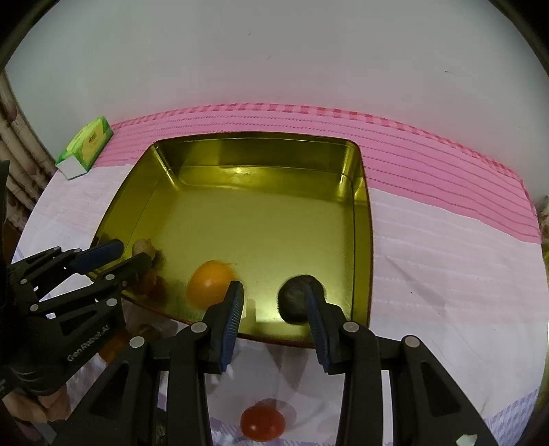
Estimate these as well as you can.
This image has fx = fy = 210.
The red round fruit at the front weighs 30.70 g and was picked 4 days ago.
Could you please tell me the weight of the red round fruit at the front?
30.70 g
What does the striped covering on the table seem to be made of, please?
It seems to be made of fabric.
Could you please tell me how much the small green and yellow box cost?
The photo doesn't show what the box cost, so I can't tell.
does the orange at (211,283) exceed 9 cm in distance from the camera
yep
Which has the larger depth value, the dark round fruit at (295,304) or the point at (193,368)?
the dark round fruit at (295,304)
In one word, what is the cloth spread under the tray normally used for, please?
Covering
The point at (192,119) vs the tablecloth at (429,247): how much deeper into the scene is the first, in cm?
around 14.2 cm
